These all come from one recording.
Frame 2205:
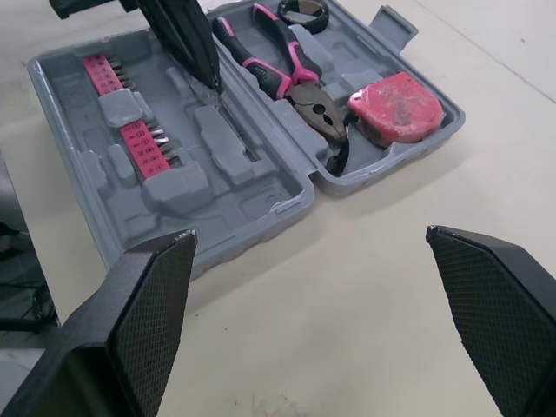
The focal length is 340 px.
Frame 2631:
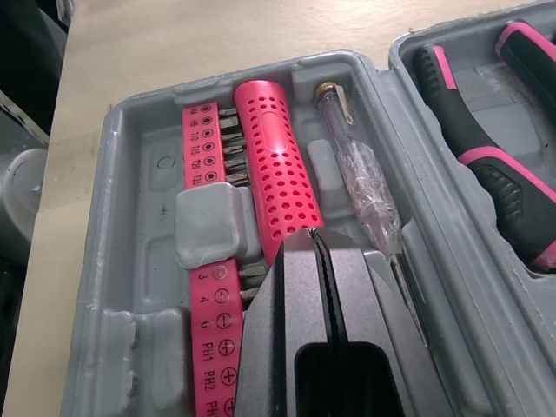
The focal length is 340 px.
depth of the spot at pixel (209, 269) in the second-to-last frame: 19.1 centimetres.
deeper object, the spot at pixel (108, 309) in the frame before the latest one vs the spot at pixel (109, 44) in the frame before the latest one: The spot at pixel (109, 44) in the frame before the latest one.
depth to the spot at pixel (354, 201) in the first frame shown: 22.2 centimetres.
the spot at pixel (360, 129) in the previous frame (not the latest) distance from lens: 24.1 centimetres.
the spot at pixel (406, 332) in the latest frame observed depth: 6.2 centimetres.
